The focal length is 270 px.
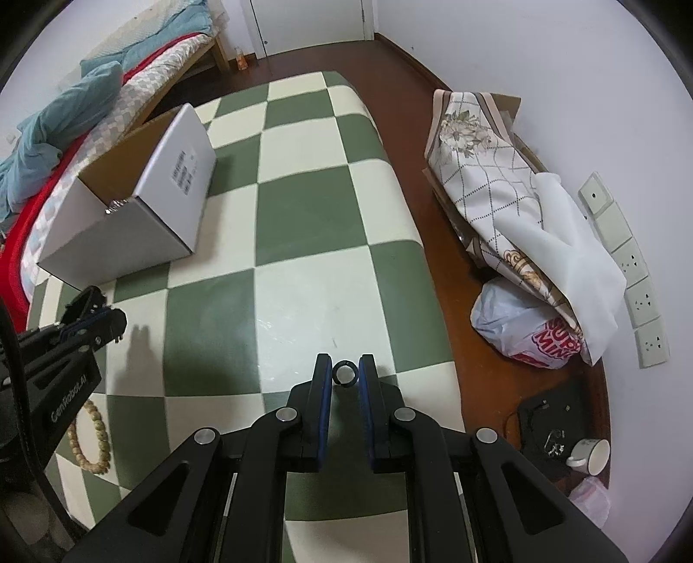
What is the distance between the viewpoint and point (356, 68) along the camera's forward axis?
113.4 centimetres

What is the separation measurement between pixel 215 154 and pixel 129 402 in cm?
23.3

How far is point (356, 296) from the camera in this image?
156mm

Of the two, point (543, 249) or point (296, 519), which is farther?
point (543, 249)

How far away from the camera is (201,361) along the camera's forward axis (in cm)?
14.8

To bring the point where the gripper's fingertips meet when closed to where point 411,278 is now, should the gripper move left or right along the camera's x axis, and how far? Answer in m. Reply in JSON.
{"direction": "right", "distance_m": 0.039}

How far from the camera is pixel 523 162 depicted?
1.616ft

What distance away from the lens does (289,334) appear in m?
0.150

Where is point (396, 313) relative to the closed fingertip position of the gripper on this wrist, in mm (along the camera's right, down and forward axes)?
(28, -26, 21)

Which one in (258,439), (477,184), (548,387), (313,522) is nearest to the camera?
(258,439)

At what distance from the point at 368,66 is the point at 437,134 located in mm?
1156

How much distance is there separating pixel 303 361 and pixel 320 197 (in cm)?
11.6

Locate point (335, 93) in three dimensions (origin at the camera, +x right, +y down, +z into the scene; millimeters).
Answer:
(-11, -234, 248)

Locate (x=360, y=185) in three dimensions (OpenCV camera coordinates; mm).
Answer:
(11, -81, 187)

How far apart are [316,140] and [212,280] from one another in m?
0.151

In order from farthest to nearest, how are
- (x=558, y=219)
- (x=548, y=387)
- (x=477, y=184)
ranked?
(x=548, y=387) → (x=477, y=184) → (x=558, y=219)

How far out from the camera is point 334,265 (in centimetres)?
16.4

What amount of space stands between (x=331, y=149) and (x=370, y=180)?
5.3 cm

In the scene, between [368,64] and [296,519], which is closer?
[296,519]

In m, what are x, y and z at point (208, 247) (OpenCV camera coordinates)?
(-0.101, -0.035, 0.179)

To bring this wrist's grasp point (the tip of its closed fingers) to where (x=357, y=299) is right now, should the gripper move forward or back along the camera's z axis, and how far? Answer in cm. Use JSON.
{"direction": "forward", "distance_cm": 2.5}

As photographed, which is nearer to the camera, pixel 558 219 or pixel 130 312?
pixel 130 312

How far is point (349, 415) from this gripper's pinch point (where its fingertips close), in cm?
2.8

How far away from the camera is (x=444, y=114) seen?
0.477m

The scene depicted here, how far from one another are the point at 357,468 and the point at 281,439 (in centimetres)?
7.8

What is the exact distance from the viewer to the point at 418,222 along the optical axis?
699mm

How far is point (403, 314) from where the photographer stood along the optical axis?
0.149 m
